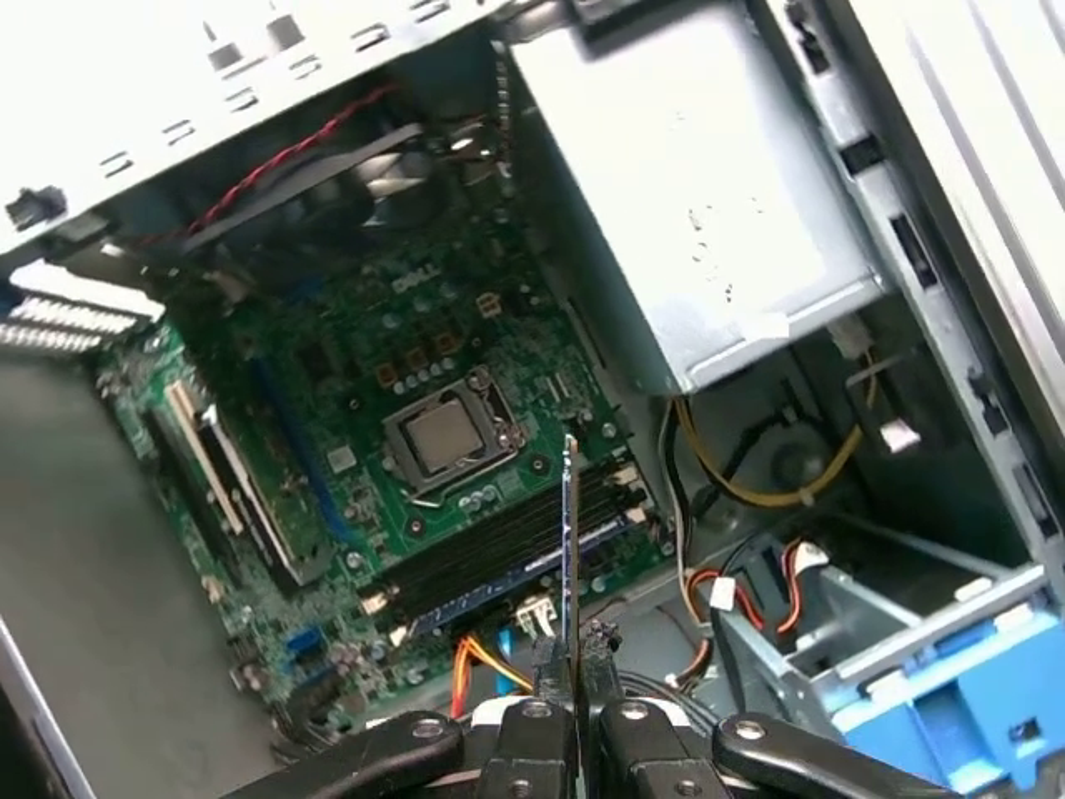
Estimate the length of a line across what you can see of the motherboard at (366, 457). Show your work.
Actual size ≈ 24.4 cm
Endpoints: (183, 543), (586, 355)
Size in the image = √((586 − 183)² + (543 − 355)²) = 445 px
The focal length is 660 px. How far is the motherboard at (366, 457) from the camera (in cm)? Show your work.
Depth = focal length × actual size ÷ size in the image = 660 × 24.4 ÷ 445 = 36.2 cm
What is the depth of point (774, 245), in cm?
22.2
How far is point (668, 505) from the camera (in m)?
0.367
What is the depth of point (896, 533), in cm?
30.3
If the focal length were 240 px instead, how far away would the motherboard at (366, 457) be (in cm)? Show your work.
Depth = focal length × actual size ÷ size in the image = 240 × 24.4 ÷ 445 = 13.2 cm
